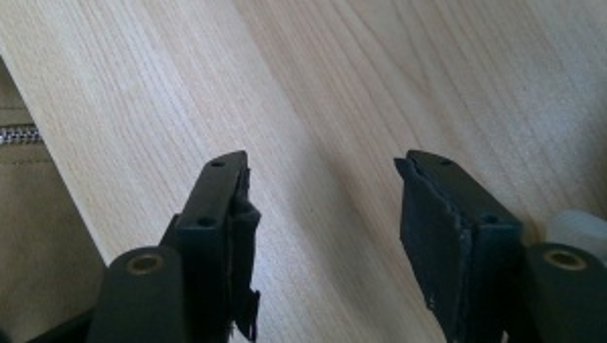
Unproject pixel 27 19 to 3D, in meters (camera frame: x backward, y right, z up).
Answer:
(-0.155, -0.101, 0.056)

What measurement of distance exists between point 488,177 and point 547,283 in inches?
2.90

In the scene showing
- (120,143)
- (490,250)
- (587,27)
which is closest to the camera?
(490,250)

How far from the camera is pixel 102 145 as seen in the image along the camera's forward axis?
15.0 centimetres

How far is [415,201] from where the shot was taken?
9.4cm

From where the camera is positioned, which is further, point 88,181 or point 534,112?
point 88,181

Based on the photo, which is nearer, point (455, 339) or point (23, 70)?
point (455, 339)

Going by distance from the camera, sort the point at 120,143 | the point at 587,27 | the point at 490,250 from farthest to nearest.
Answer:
the point at 120,143
the point at 587,27
the point at 490,250

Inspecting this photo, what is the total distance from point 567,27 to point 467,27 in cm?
2.8

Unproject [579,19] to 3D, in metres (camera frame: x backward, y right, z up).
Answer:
(-0.129, 0.080, 0.044)

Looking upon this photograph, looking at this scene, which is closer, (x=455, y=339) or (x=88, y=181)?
(x=455, y=339)

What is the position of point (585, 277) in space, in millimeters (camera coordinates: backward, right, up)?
(-64, 40, -15)

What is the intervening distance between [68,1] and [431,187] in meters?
0.14

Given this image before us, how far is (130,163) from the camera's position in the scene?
14.9 cm

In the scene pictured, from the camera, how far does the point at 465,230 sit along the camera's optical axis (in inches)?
2.82

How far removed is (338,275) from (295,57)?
2.74 inches

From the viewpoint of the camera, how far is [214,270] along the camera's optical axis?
0.238 ft

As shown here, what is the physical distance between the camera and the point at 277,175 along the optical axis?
141mm

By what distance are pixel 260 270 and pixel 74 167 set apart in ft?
0.25

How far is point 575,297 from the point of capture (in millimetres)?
60

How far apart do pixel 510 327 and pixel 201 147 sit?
0.341 ft

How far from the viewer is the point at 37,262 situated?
0.16 m

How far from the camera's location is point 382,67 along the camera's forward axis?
0.14 metres
